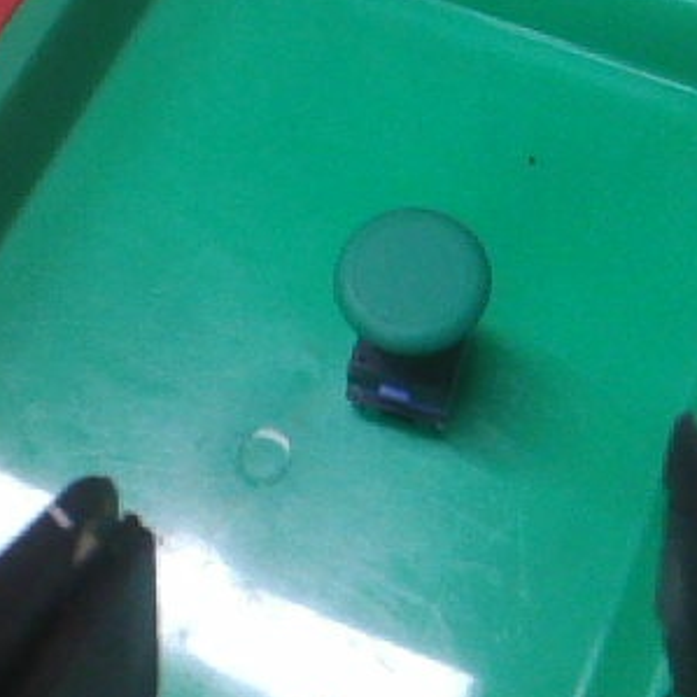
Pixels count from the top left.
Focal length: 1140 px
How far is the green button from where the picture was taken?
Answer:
The range from the camera to the green button is 27.2 cm.
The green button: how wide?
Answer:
The width of the green button is 3.7 cm.
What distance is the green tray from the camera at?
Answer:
The green tray is at a depth of 39.2 cm.
